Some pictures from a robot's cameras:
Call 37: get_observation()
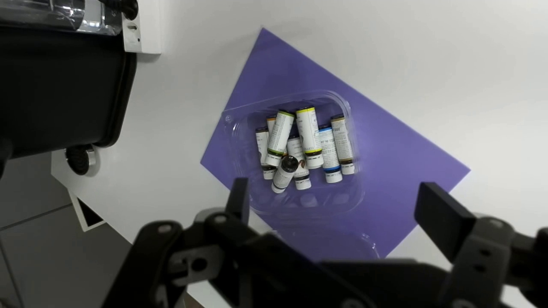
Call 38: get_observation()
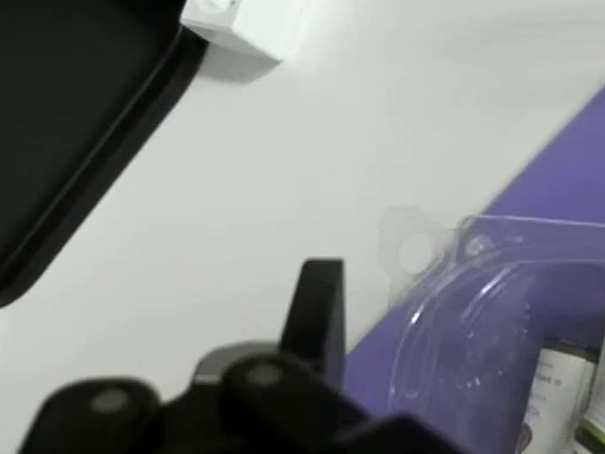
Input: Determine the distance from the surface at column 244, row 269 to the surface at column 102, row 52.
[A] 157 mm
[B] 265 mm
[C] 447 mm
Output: [A]
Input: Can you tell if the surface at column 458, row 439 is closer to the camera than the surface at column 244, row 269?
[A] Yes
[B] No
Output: [A]
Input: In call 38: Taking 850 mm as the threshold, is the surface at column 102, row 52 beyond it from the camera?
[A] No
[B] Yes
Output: [A]
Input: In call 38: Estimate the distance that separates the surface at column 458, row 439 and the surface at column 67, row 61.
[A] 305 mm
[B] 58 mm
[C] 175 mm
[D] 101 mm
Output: [A]
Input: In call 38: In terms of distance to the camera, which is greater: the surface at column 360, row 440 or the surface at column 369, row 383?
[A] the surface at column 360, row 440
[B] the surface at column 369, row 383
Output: [B]
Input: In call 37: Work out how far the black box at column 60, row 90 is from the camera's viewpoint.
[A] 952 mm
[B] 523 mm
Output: [B]
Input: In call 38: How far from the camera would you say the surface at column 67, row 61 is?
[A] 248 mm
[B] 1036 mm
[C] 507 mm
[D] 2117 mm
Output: [C]
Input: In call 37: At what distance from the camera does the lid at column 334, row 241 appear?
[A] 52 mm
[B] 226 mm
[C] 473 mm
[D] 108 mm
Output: [C]
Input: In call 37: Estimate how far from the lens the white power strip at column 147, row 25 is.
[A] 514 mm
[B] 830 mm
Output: [A]
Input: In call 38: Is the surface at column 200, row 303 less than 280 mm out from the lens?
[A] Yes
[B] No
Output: [B]
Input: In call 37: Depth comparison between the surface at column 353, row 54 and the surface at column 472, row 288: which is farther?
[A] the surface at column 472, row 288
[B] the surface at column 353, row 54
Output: [B]
